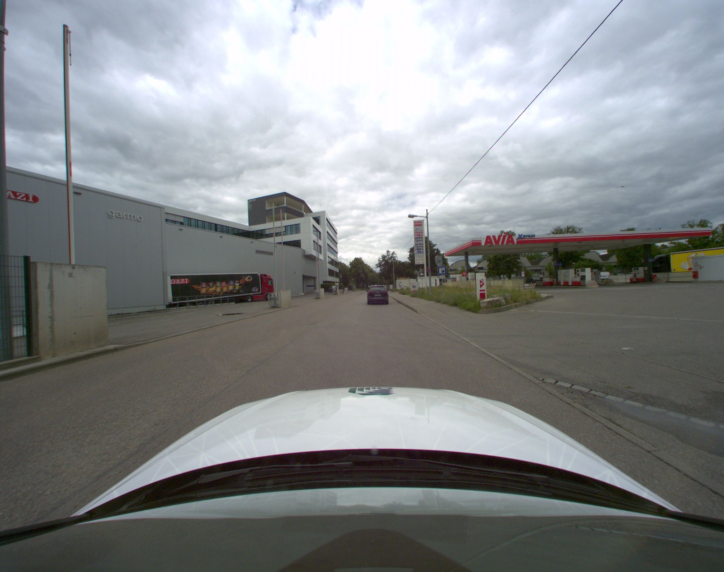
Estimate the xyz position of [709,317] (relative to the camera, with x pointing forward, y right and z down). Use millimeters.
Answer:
(8529, 10788, 1024)

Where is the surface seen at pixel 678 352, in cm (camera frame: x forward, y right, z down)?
(503, 579, 125)

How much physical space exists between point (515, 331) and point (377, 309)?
1032 cm

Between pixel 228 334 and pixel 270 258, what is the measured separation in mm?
39091

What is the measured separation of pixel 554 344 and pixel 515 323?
3.16 metres

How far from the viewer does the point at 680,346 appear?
5.42 meters

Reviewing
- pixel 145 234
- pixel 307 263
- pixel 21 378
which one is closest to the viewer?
pixel 21 378

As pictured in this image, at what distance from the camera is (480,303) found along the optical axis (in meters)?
12.8

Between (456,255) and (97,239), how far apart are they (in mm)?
36944

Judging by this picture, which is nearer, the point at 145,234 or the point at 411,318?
the point at 411,318

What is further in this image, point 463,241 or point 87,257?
point 463,241

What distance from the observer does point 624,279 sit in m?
36.1

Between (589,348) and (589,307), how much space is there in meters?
7.98

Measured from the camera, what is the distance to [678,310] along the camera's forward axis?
9.90 metres

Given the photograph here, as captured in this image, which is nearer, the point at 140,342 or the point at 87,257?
the point at 140,342

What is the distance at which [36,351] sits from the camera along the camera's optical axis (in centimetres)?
696

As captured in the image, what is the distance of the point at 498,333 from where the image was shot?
7.75 m

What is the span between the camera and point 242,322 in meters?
12.5

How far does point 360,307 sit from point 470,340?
12.6m

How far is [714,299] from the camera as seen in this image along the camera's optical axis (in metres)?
12.7

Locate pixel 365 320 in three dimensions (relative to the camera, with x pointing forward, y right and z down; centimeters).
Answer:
(1174, -9, 156)

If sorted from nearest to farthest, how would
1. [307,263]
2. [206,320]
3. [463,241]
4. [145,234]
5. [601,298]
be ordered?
1. [206,320]
2. [601,298]
3. [145,234]
4. [463,241]
5. [307,263]

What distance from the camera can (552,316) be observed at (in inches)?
394
